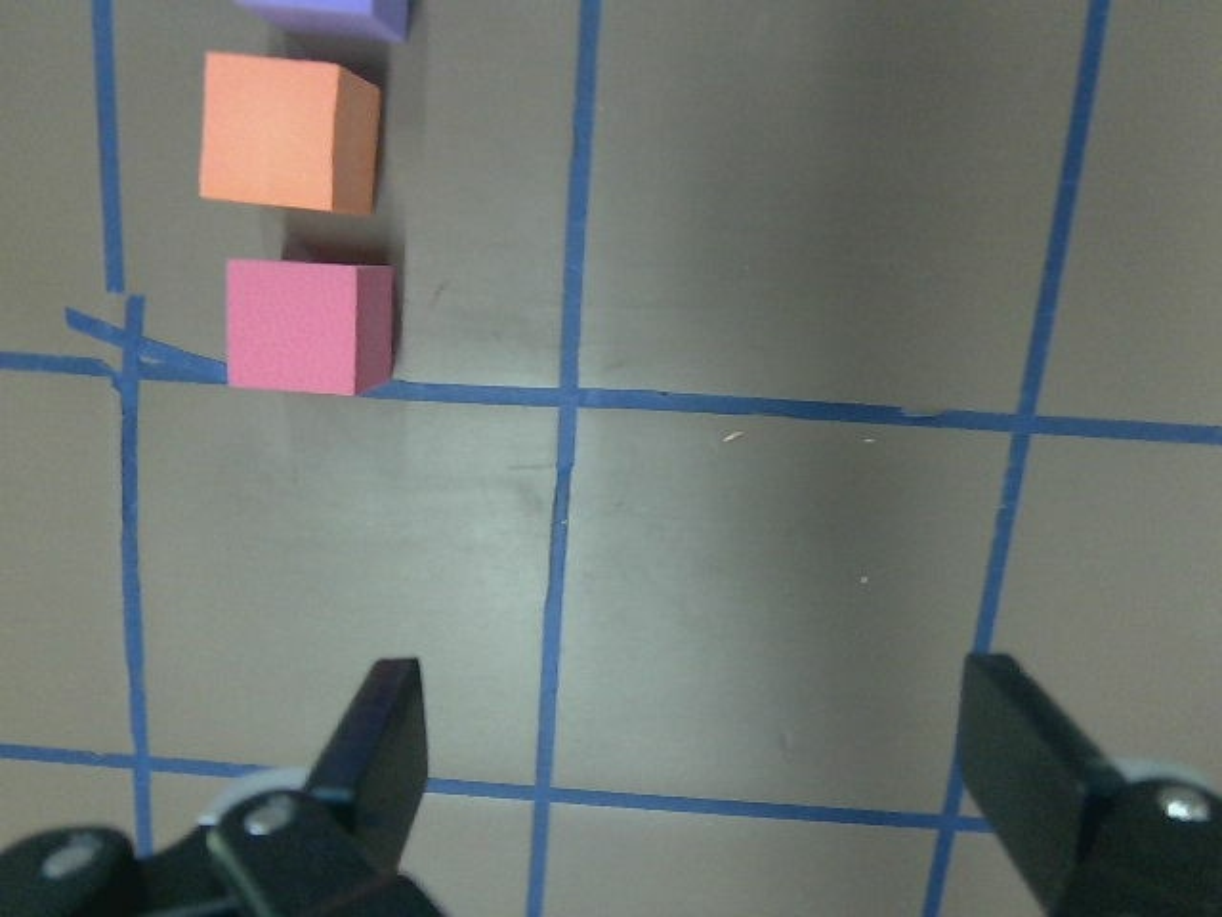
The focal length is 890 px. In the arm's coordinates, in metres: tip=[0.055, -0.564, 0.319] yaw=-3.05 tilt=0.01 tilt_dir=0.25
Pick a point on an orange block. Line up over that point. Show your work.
Orange block: pixel (291, 125)
Going straight down, the gripper lands at: (668, 403)
Error right in the picture: about -0.161 m
Error up in the picture: about 0.134 m
Picture right, in the arm's axes = (cos(yaw), sin(yaw)) = (cos(-3.05), sin(-3.05)) = (-0.996, -0.091)
Picture up, in the arm's axes = (-sin(yaw), cos(yaw)) = (0.091, -0.996)
Move = error right * picture right + error up * picture up = -0.161 * (-0.996, -0.091) + 0.134 * (0.091, -0.996) = (0.173, -0.119) m
Target = tip + move = (0.055, -0.564) + (0.173, -0.119) = (0.228, -0.683) m
Length of the move = sqrt(0.173^2 + (-0.119)^2) = 0.210 m
Lined up to begin with (within 0.02 m)? 0.210 >= 0.02, so no
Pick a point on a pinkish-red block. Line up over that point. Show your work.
Pinkish-red block: pixel (312, 329)
Going straight down, the gripper lands at: (668, 403)
Error right in the picture: about -0.162 m
Error up in the picture: about 0.046 m
Picture right, in the arm's axes = (cos(yaw), sin(yaw)) = (cos(-3.05), sin(-3.05)) = (-0.996, -0.091)
Picture up, in the arm's axes = (-sin(yaw), cos(yaw)) = (0.091, -0.996)
Move = error right * picture right + error up * picture up = -0.162 * (-0.996, -0.091) + 0.046 * (0.091, -0.996) = (0.166, -0.031) m
Target = tip + move = (0.055, -0.564) + (0.166, -0.031) = (0.221, -0.595) m
Length of the move = sqrt(0.166^2 + (-0.031)^2) = 0.169 m
Lined up to begin with (within 0.02 m)? 0.169 >= 0.02, so no
